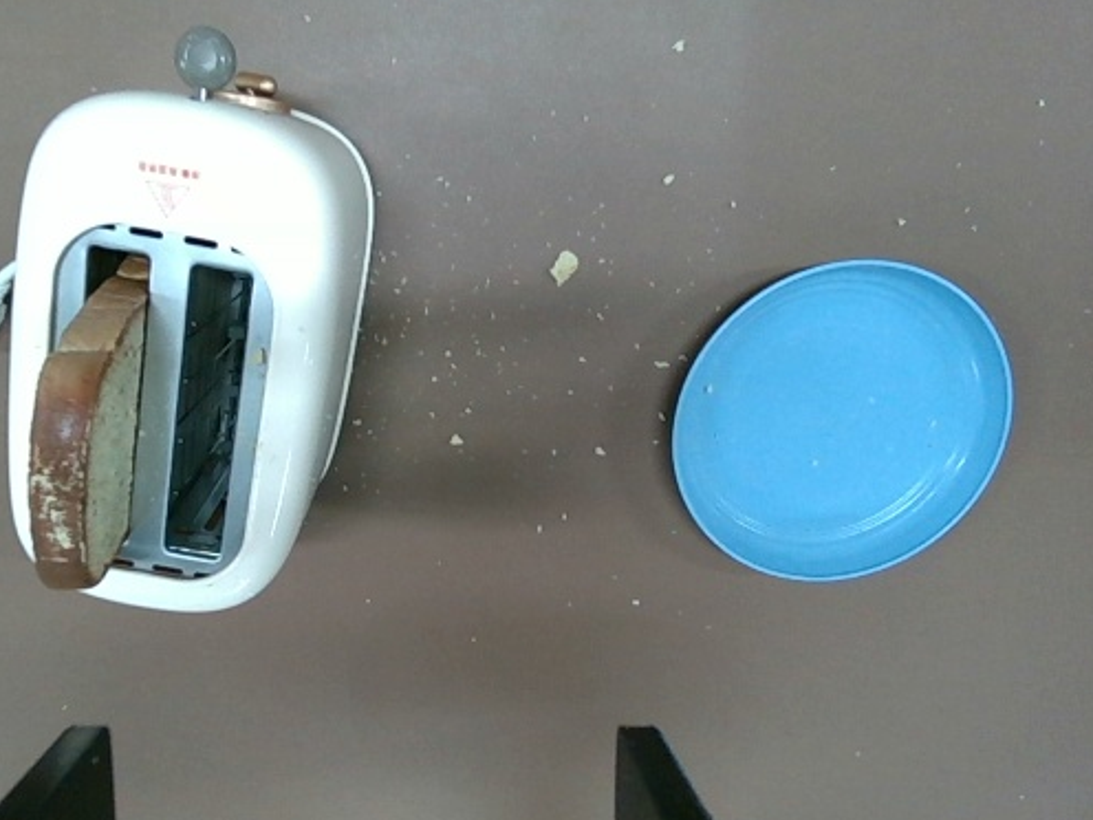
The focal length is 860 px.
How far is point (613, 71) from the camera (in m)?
0.46
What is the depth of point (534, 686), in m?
0.58
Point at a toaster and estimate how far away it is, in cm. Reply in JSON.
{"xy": [217, 203], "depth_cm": 32.7}
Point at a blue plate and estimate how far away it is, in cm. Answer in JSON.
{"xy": [842, 422], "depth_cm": 51.8}
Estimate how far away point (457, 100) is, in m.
0.47
